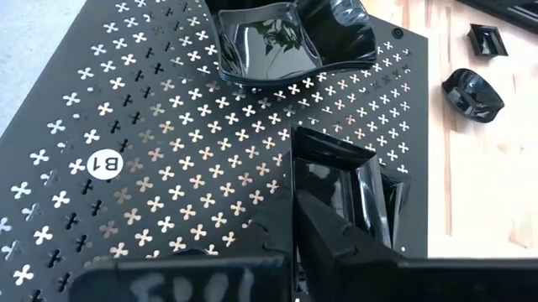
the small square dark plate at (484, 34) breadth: 6 centimetres
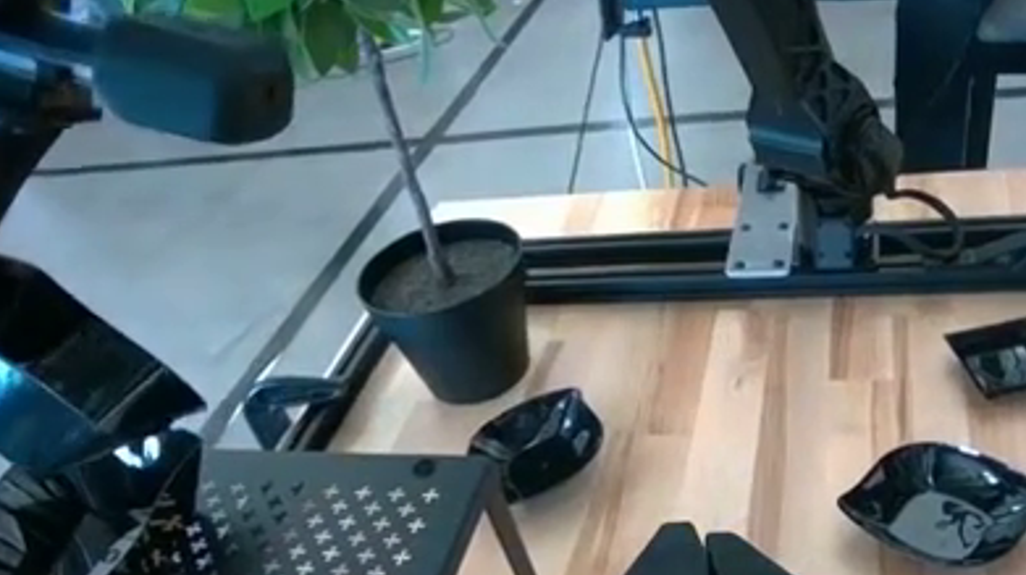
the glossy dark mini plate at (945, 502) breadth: 9 centimetres
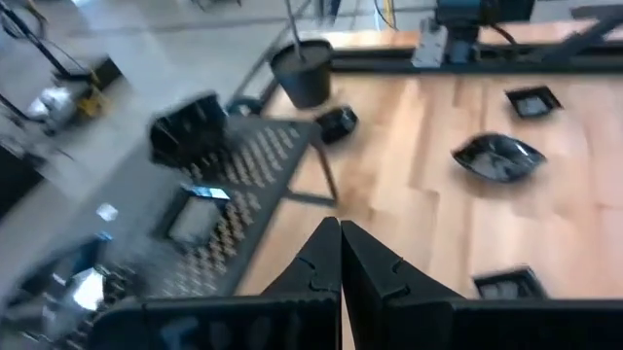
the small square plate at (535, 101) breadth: 6 centimetres
